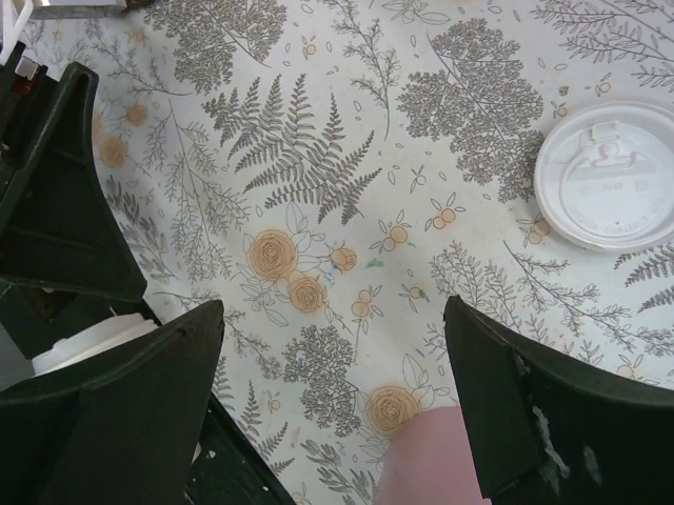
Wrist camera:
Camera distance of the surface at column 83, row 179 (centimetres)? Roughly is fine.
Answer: 19
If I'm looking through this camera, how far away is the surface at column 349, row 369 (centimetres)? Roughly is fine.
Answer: 31
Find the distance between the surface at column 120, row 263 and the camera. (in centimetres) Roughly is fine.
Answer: 22
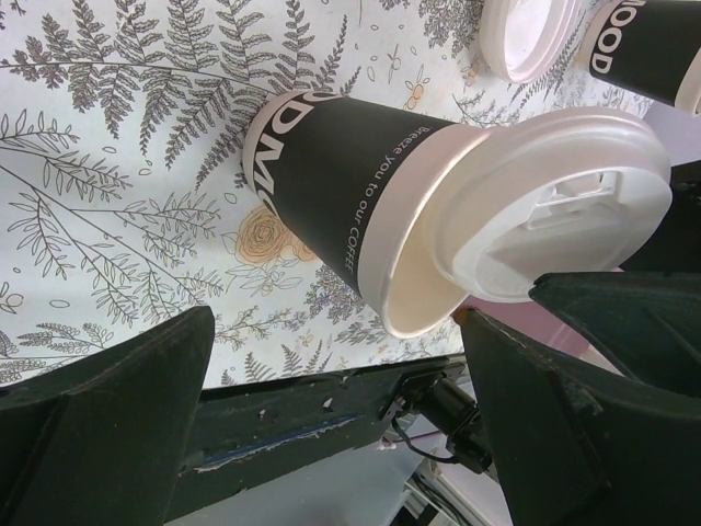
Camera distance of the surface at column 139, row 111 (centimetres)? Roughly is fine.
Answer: 17
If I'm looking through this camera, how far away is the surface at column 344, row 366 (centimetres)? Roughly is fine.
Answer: 40
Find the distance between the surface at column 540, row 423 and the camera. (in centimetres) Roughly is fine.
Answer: 9
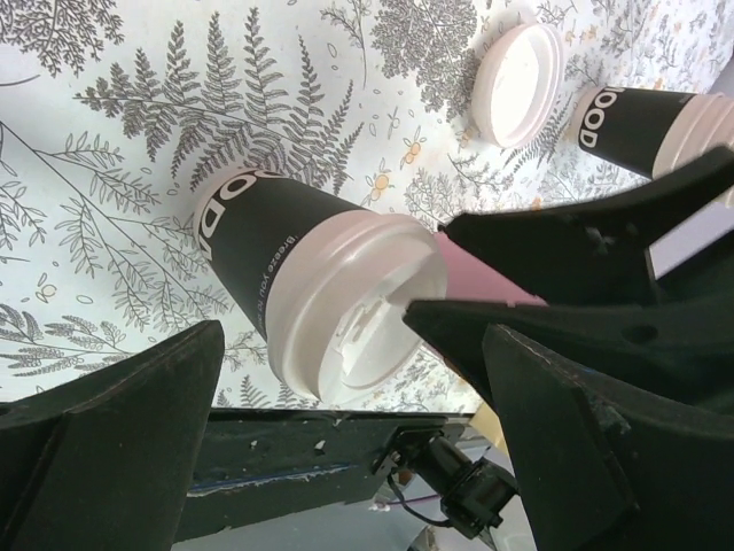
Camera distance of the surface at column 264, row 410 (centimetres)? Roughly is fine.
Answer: 36
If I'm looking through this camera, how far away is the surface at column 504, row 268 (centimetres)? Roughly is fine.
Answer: 23
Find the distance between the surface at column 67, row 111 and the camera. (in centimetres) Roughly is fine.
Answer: 18
